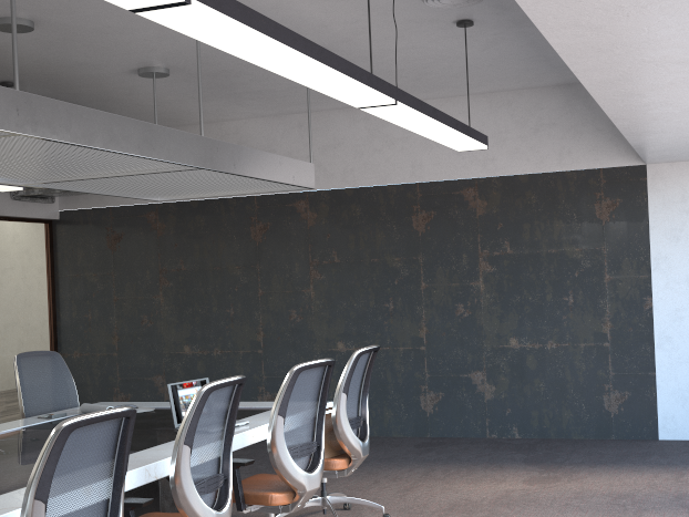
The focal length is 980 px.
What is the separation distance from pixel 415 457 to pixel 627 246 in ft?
9.07

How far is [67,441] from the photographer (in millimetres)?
3443

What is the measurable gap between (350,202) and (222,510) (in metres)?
5.80

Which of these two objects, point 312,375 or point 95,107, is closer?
point 312,375

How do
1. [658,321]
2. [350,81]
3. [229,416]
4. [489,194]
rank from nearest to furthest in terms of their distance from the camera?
[350,81] < [229,416] < [658,321] < [489,194]

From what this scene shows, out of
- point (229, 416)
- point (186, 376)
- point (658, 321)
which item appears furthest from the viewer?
point (186, 376)

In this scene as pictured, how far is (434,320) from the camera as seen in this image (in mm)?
9705

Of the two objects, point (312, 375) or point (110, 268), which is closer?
point (312, 375)

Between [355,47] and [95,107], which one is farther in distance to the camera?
[95,107]

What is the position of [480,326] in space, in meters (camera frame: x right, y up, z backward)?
(1.33, -0.66, -9.53)

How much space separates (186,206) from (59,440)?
297 inches

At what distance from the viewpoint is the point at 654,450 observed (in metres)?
8.41

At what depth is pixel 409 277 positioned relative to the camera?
9.80 meters

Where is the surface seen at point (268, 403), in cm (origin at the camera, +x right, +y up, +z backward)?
(-53, -102, -689)

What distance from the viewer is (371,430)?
994cm

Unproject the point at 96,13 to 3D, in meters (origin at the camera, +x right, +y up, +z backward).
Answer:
(-1.57, 1.55, -6.34)

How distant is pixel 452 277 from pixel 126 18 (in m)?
4.39

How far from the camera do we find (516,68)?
27.6ft

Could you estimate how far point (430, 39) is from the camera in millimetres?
7302

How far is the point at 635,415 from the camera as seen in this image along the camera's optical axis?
29.5 feet

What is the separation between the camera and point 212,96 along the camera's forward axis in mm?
9190

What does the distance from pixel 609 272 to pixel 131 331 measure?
5248mm

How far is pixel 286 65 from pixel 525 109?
229 inches
